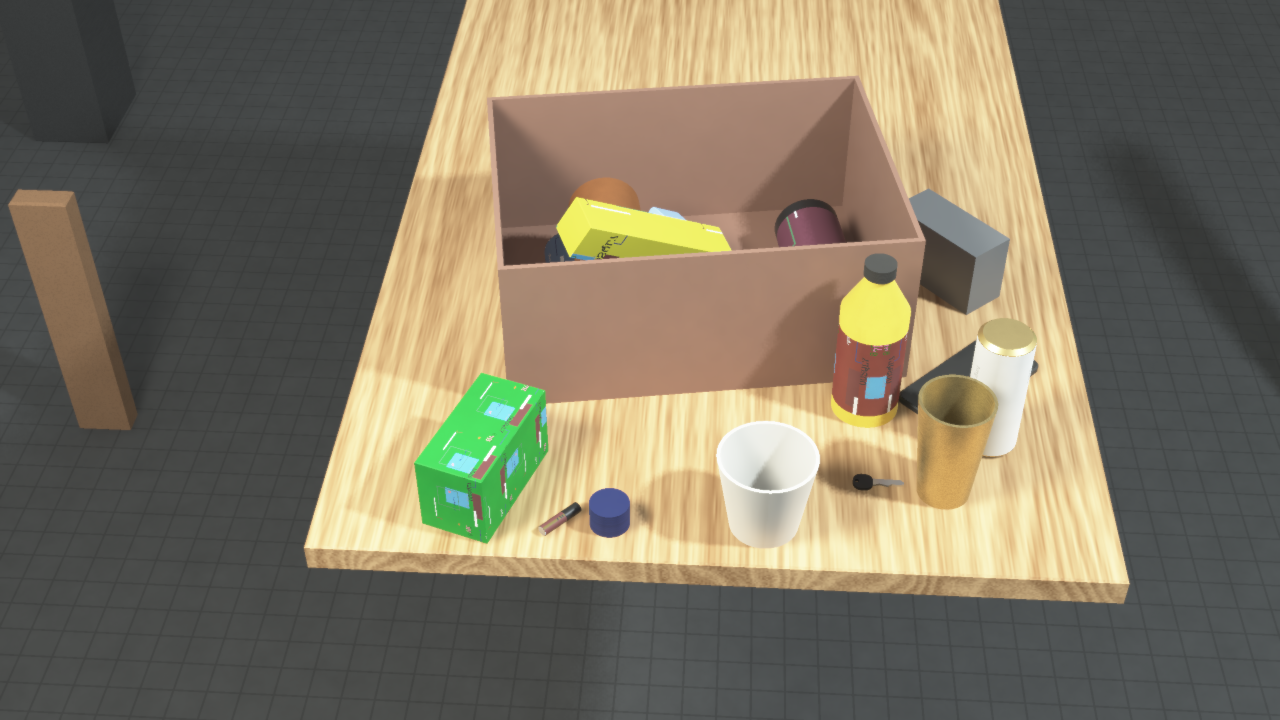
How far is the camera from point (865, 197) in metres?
1.699

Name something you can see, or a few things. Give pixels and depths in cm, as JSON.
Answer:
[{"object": "cylinder", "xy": [609, 512], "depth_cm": 142.2}, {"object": "box", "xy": [631, 233], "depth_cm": 151.0}]

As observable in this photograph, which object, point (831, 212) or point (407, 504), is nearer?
point (407, 504)

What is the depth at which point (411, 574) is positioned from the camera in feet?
8.517

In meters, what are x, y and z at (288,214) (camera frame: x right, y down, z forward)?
(-0.742, -0.307, 3.357)

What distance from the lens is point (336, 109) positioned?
12.041 feet

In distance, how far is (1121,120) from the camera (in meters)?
3.623

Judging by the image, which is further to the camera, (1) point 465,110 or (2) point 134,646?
(2) point 134,646

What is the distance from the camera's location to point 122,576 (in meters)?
2.595

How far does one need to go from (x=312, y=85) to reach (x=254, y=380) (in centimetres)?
104.9

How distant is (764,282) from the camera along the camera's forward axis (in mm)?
1500

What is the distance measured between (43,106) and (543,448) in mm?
2434

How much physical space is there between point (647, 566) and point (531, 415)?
174 millimetres

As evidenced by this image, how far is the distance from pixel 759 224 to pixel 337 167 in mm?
1896

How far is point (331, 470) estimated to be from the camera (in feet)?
4.927

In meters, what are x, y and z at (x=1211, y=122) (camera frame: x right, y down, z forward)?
(1.299, -0.540, 3.615)

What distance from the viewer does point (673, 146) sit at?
1.741m

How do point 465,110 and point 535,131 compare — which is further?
point 465,110
